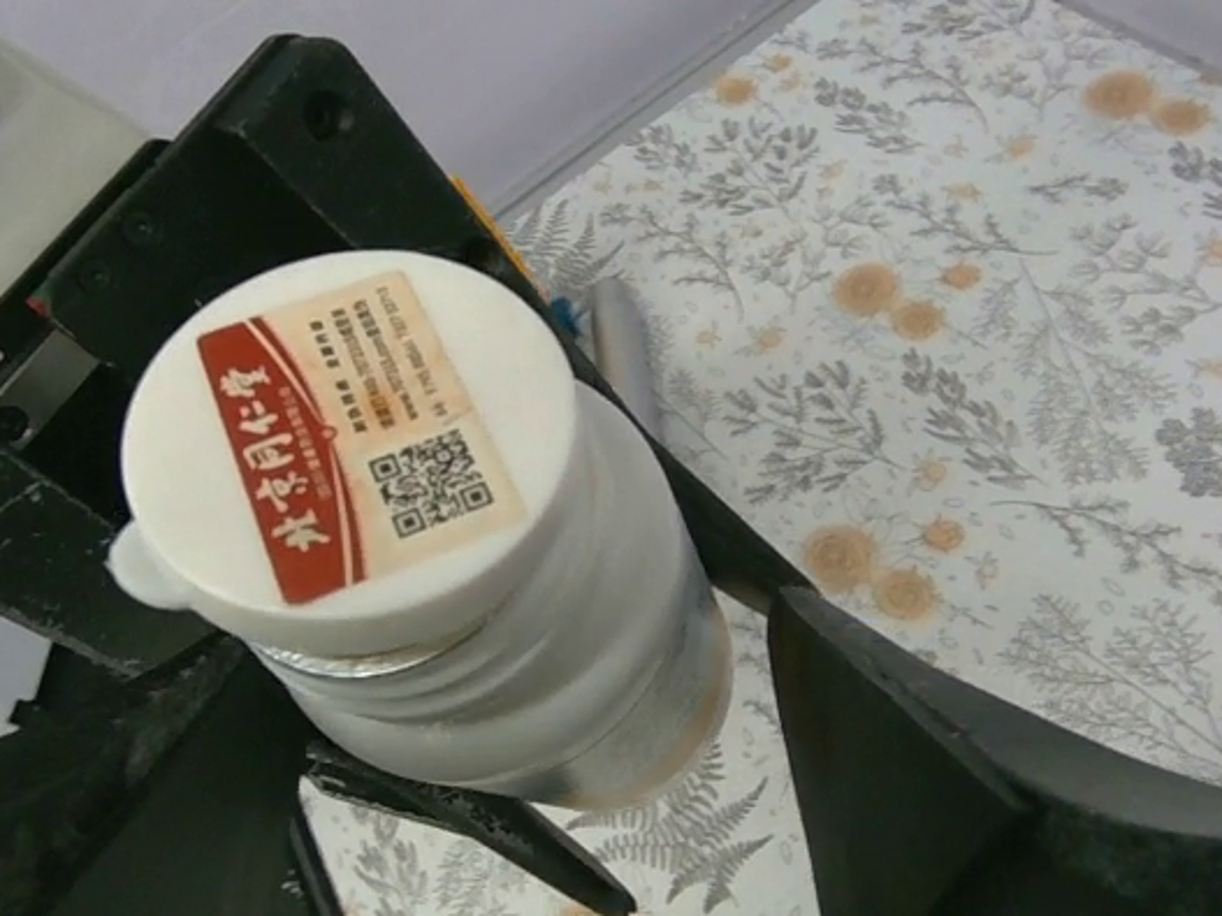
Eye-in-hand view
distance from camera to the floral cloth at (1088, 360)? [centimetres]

The floral cloth at (1088, 360) sits about 55 cm away.

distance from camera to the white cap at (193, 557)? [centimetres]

The white cap at (193, 557) sits about 8 cm away.

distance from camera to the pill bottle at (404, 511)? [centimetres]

The pill bottle at (404, 511) sits about 8 cm away.

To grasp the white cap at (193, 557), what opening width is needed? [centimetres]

That'd be about 4 cm.

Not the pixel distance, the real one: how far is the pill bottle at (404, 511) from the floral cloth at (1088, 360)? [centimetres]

About 57 cm, straight-line.

